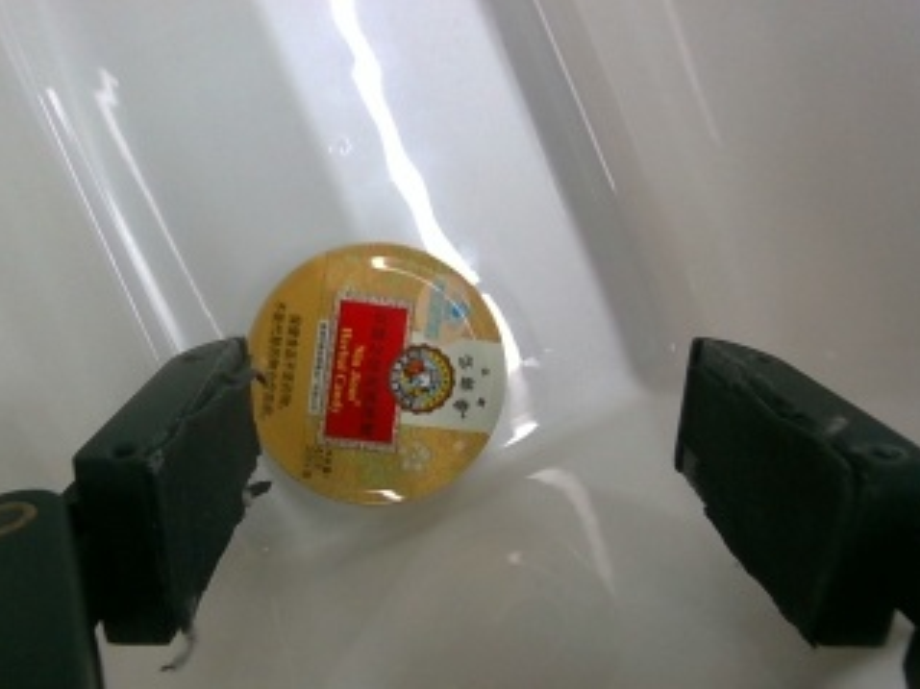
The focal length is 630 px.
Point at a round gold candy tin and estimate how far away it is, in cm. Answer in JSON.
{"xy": [373, 338], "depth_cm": 16.3}
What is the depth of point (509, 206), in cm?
19.5
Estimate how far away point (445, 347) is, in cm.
16.4
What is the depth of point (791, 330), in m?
0.21
